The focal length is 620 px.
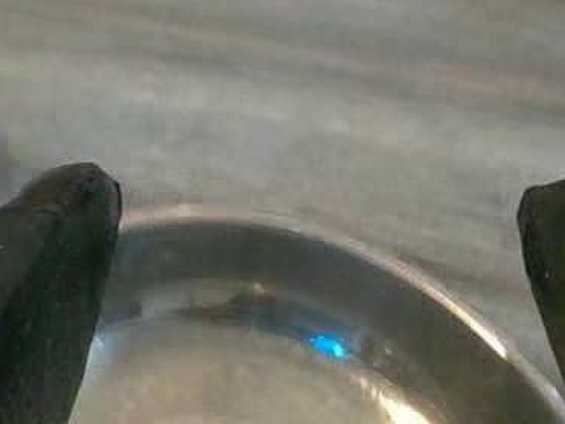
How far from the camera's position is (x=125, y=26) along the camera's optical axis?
0.927 ft

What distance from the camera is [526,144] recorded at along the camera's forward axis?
0.27 metres

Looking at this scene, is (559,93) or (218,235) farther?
(559,93)

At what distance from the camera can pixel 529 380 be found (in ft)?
0.49

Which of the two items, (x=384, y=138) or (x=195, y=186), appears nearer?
(x=195, y=186)

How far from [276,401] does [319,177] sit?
0.10m

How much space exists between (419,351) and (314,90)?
0.15 m

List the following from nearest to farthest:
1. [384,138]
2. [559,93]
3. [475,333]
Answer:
[475,333] → [384,138] → [559,93]

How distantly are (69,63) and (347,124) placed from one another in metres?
0.12

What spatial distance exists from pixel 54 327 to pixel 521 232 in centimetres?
7.4

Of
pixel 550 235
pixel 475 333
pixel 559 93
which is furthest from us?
pixel 559 93

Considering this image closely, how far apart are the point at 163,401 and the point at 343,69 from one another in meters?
0.19

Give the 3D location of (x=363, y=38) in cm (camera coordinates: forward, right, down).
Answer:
(31.5, 4.2, -8.9)

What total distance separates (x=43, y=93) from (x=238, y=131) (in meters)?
0.08

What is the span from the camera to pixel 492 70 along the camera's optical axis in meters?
0.32

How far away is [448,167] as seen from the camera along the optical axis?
0.25 m

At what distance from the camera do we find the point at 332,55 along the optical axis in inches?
11.70

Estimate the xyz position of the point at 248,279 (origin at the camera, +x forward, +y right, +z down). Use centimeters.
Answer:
(16.6, -0.9, 1.8)

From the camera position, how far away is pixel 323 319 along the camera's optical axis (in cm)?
16.3

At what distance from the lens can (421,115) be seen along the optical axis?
0.899ft

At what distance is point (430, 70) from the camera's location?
30.3 cm

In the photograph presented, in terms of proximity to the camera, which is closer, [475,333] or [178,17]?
[475,333]

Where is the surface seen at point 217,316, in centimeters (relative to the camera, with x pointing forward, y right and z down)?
(16.5, -1.7, 2.7)
